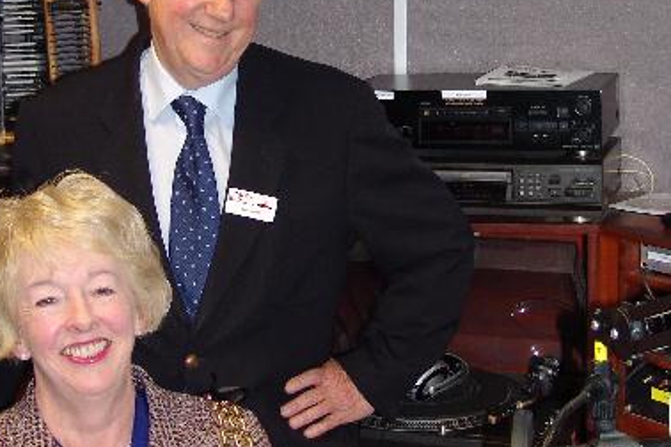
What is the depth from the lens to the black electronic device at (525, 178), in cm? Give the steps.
Edges: (436, 174), (621, 149)
True size across the view ≈ 34.9 cm
Size in the image = √((621 − 436)² + (174 − 149)²) = 187 px
Focal length ≈ 1500 px
Distance = focal length × true size ÷ size in the image = 1500 × 34.9 ÷ 187 = 279.9 cm
